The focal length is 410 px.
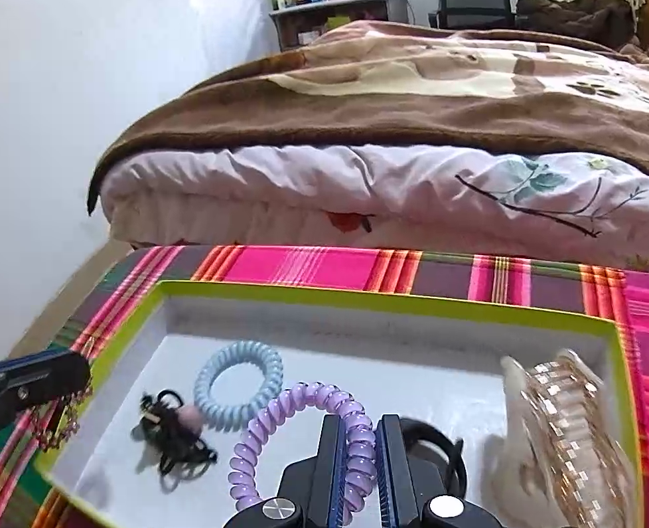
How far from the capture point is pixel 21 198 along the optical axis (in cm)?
105.7

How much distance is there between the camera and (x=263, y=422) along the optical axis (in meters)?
0.131

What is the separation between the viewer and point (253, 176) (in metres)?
0.602

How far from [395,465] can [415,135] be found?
21.61 inches

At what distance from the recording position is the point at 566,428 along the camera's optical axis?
0.115 meters

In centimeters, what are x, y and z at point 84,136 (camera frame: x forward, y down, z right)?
(126.1, -49.4, -87.4)

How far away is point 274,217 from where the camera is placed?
0.632m

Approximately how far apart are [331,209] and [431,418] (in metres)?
0.433

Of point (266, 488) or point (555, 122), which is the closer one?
point (266, 488)

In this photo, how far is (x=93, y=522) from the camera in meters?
0.163

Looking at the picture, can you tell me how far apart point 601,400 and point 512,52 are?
126.9cm

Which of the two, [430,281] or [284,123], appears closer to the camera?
[430,281]

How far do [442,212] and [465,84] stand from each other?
1.509 ft

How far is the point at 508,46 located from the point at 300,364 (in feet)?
4.989

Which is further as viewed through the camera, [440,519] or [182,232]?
[182,232]

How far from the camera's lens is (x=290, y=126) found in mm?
650

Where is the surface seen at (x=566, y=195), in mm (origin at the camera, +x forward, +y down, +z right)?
(432, -93, 290)

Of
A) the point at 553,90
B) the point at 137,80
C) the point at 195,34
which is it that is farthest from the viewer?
the point at 195,34

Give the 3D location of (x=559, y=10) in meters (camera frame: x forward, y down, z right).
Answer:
(1.623, -1.439, 1.200)

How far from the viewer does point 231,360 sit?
232mm

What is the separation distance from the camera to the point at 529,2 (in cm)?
170.6

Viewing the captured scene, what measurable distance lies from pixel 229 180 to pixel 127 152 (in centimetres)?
25.4

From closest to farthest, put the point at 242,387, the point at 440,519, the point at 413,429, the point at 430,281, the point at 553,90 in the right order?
1. the point at 440,519
2. the point at 413,429
3. the point at 242,387
4. the point at 430,281
5. the point at 553,90
